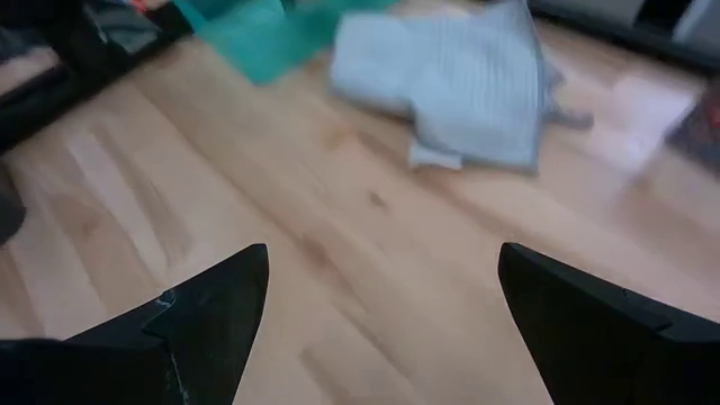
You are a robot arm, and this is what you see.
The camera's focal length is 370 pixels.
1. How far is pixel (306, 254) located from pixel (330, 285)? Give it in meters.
They're about 0.033 m apart.
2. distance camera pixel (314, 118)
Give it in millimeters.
Pixel (314, 118) sits about 371 mm away.
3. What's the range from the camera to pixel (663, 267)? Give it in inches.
9.7 in or so.
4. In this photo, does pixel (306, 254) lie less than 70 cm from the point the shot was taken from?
yes
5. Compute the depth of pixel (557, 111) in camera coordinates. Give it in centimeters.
It's about 32.3 cm away.
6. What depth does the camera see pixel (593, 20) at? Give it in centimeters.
About 36.3 cm.
